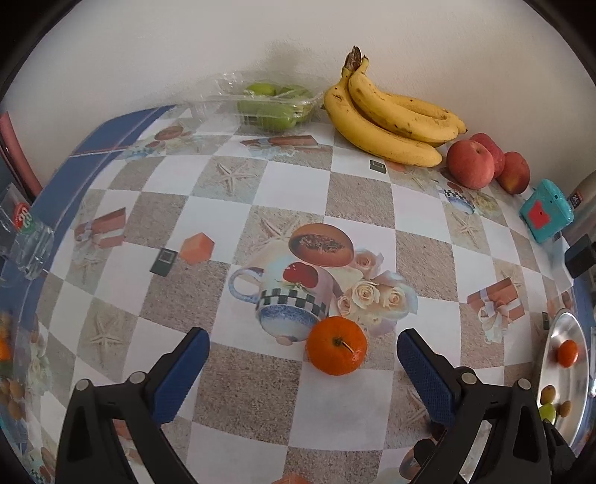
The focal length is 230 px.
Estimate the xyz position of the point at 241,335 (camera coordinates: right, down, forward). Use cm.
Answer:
(-4.2, 5.2, 15.2)

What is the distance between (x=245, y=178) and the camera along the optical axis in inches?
8.60

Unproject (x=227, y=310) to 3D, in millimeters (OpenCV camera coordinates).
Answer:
(-54, 35, 159)

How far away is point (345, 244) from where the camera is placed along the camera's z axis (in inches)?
7.53

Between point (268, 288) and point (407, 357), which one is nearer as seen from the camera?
point (407, 357)

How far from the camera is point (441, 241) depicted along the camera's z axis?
0.20m

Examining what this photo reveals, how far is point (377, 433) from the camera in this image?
12.2cm

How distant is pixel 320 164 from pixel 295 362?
0.20 meters

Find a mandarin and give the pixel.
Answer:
(336, 344)

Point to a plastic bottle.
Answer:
(26, 238)

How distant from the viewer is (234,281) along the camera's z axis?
0.17 metres

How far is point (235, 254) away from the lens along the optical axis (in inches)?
7.11

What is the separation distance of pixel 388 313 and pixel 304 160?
181 mm

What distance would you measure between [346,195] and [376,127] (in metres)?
0.11

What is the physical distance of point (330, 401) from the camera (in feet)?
0.44

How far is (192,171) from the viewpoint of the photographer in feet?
0.72

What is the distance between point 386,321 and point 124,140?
468 millimetres

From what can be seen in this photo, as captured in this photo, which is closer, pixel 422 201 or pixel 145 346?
pixel 145 346
